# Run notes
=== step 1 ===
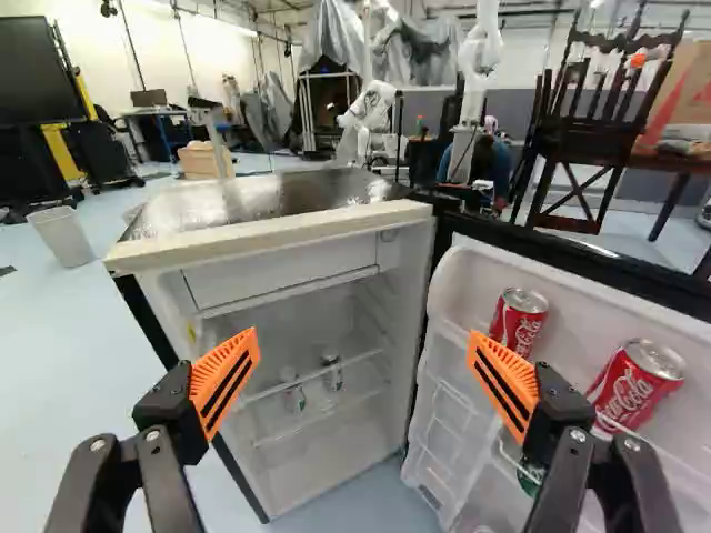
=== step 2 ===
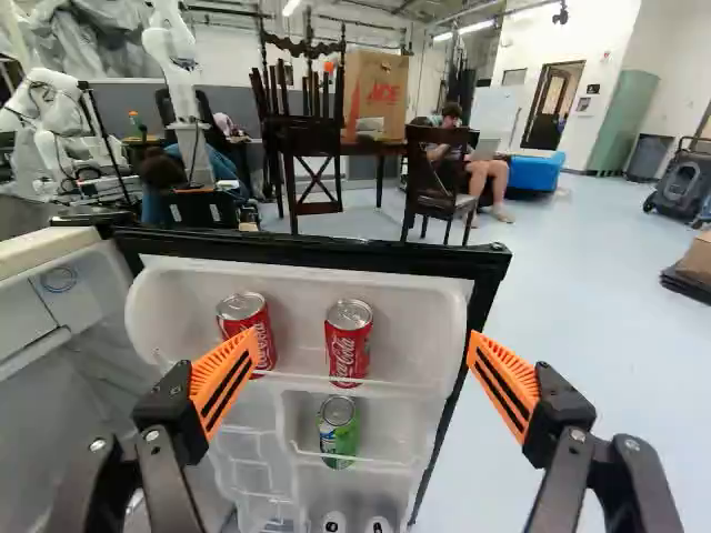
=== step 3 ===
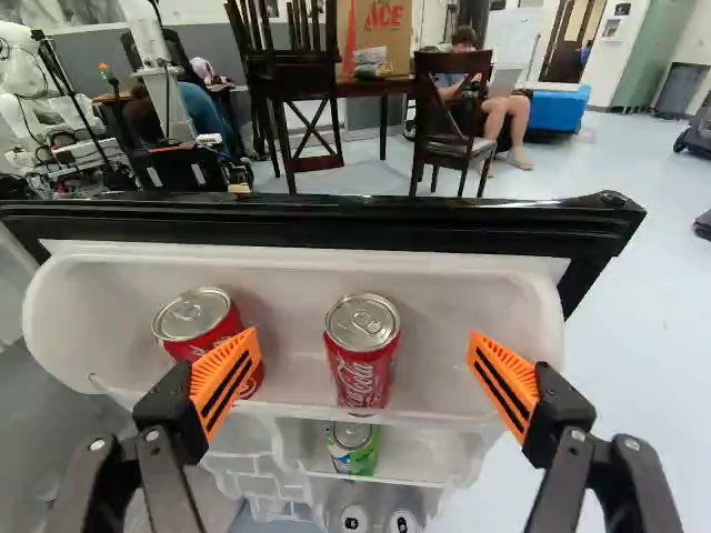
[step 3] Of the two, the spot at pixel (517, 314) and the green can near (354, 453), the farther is the green can near (354, 453).
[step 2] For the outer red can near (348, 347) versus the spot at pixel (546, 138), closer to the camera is the outer red can near (348, 347).
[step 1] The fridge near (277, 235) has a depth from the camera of 34 centimeters.
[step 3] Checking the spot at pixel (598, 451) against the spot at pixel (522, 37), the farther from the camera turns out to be the spot at pixel (522, 37).
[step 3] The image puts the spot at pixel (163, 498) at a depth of 8 centimeters.
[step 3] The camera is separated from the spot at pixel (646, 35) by 422 centimeters.
